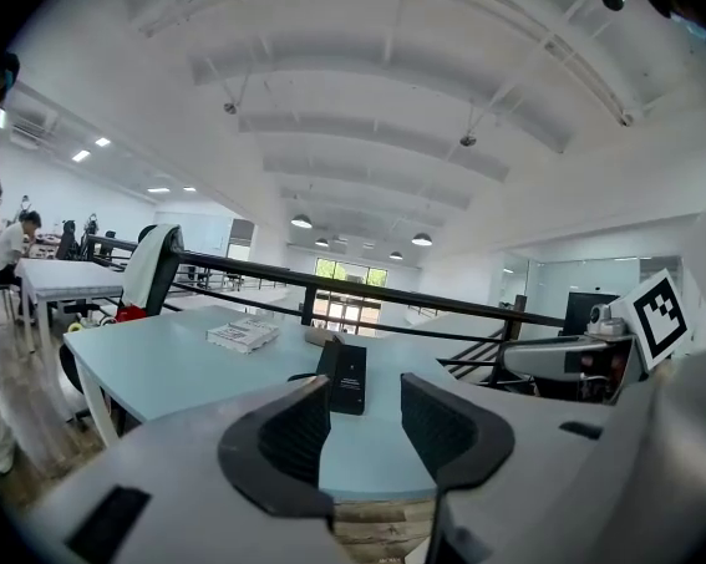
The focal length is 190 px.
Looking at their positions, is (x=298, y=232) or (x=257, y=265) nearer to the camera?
(x=257, y=265)

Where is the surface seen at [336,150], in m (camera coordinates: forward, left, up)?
(3.669, 0.389, 2.906)

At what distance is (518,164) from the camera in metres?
2.532

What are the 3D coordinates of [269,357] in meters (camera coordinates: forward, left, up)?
(0.549, 0.266, -0.239)

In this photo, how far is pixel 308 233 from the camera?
6.961 m

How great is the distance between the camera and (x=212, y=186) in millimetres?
3118

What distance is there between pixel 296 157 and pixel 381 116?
229.5cm

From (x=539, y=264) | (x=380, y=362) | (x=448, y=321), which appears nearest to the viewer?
(x=380, y=362)

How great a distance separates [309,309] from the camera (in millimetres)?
1094

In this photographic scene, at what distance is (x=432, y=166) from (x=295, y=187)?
3.815 m

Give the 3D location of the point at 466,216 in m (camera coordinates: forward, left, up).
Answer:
(4.570, -3.130, 1.867)

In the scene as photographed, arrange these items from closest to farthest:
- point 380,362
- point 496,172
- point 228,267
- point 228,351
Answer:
point 228,351
point 380,362
point 228,267
point 496,172

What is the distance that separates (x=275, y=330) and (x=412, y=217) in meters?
5.752

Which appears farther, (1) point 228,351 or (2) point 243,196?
(2) point 243,196

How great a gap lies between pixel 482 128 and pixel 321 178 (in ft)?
12.542

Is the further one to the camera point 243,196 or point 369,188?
point 369,188

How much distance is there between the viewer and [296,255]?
7.289 metres

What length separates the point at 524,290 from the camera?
368.1 centimetres

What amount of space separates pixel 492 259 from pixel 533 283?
1404mm

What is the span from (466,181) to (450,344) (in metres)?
3.584

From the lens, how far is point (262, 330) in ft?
2.209

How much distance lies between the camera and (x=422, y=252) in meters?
6.680

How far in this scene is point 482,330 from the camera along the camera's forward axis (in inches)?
101.03
